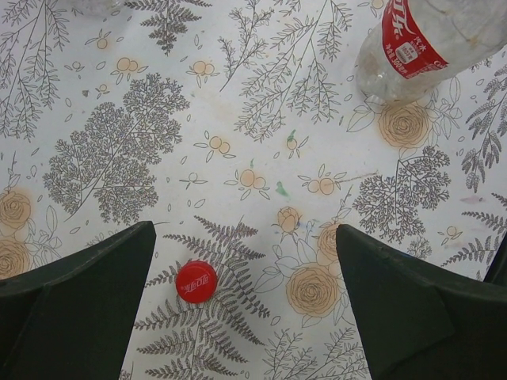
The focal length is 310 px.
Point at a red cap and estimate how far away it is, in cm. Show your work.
Location: (196, 279)
Endpoints: (196, 260), (196, 302)
Size in pixels = 302 - 260 = 42 px
Actual size: about 3.0 cm
Depth = focal length * actual size / size in pixels = 310 * 3.0 / 42 = 22.1 cm
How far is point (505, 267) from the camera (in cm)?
23.9
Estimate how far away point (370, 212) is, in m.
0.237
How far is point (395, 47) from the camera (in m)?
0.172
